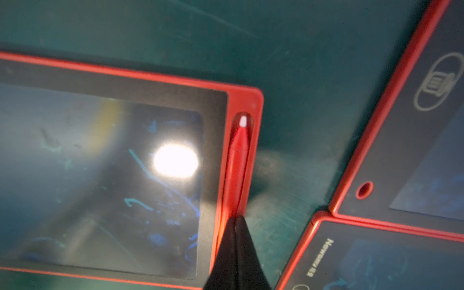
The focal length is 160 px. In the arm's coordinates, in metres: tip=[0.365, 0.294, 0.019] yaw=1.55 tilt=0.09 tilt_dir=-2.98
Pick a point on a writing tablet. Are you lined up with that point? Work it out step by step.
Writing tablet: at (257, 100)
Where the gripper would land: (240, 221)
Gap right in the picture ≈ 0.006 m
Gap up in the picture ≈ 0.070 m
Picture right, in the arm's axes = (cos(yaw), sin(yaw)) = (cos(1.55), sin(1.55)) = (0.021, 1.000)
Picture up, in the arm's axes = (-sin(yaw), cos(yaw)) = (-1.000, 0.021)
Move = gap right × picture right + gap up × picture up = 0.006 × (0.021, 1.000) + 0.070 × (-1.000, 0.021) = (-0.070, 0.007) m
Goal = tip + move = (0.365, 0.294) + (-0.070, 0.007) = (0.295, 0.301) m
Distance to move = √((-0.070)² + 0.007²) = 0.070 m
Lined up (within 0.02 m)? 0.070 ≥ 0.02, so no
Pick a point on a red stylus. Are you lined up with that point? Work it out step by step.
Red stylus: at (239, 161)
Where the gripper would land: (240, 221)
Gap right in the picture ≈ -0.002 m
Gap up in the picture ≈ 0.044 m
Picture right, in the arm's axes = (cos(yaw), sin(yaw)) = (cos(1.55), sin(1.55)) = (0.021, 1.000)
Picture up, in the arm's axes = (-sin(yaw), cos(yaw)) = (-1.000, 0.021)
Move = gap right × picture right + gap up × picture up = -0.002 × (0.021, 1.000) + 0.044 × (-1.000, 0.021) = (-0.044, -0.001) m
Goal = tip + move = (0.365, 0.294) + (-0.044, -0.001) = (0.321, 0.293) m
Distance to move = √((-0.044)² + (-0.001)²) = 0.044 m
Lined up (within 0.02 m)? 0.044 ≥ 0.02, so no
